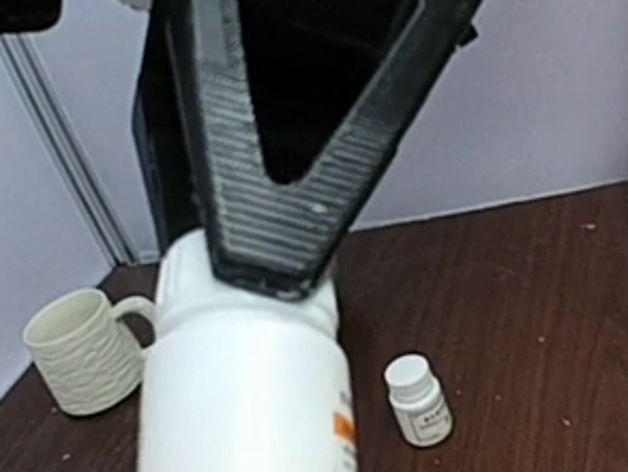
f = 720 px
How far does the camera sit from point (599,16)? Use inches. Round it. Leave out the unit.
25
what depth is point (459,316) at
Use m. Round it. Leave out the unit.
0.58
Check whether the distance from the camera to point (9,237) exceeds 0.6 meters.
Yep
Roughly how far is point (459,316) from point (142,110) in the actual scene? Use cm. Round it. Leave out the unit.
46
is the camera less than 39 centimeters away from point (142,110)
Yep
